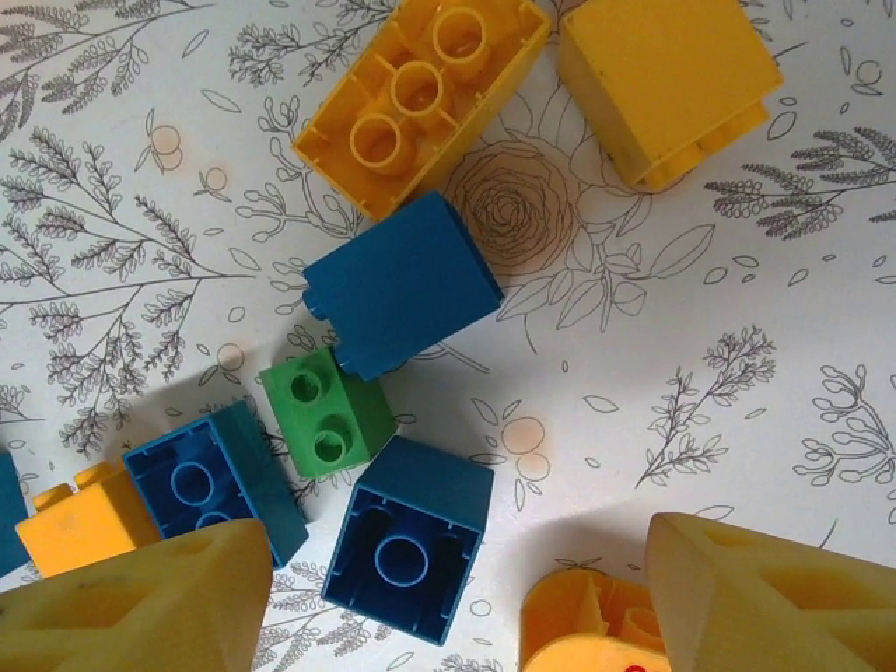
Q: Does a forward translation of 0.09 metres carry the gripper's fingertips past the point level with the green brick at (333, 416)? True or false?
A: True
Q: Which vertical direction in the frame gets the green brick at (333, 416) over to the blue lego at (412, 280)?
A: Up
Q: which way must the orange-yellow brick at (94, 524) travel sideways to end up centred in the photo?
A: Right
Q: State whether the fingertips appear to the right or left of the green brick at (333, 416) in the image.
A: Right
